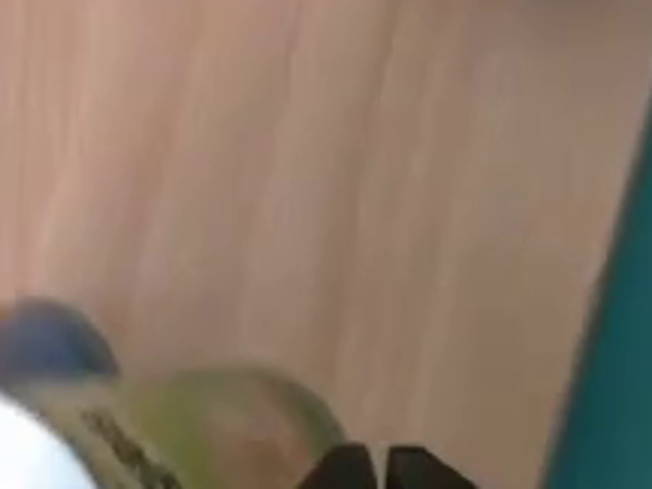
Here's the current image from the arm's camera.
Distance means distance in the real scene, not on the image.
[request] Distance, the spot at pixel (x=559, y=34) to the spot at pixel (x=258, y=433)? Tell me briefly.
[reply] About 10.9 cm.
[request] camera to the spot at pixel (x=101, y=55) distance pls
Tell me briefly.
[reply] Close to 27.0 cm.
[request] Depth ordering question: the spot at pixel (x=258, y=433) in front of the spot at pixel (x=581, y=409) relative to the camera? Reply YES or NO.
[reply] YES
